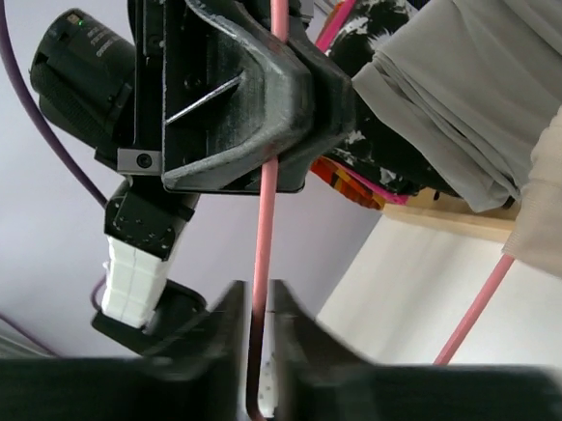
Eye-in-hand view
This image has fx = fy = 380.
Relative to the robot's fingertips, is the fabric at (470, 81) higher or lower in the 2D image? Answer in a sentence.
In the 2D image, the fabric at (470, 81) appears higher than the robot's fingertips.
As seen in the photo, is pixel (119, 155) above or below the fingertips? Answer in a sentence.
Pixel (119, 155) appears above the fingertips in the photo.
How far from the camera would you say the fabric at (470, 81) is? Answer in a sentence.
Seen from the camera, the fabric at (470, 81) lies at a depth of 36.7 cm.
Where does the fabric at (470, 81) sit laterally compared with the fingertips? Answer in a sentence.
The left-right offset of the fabric at (470, 81) with respect to the end effector is 20.4 cm to the right.
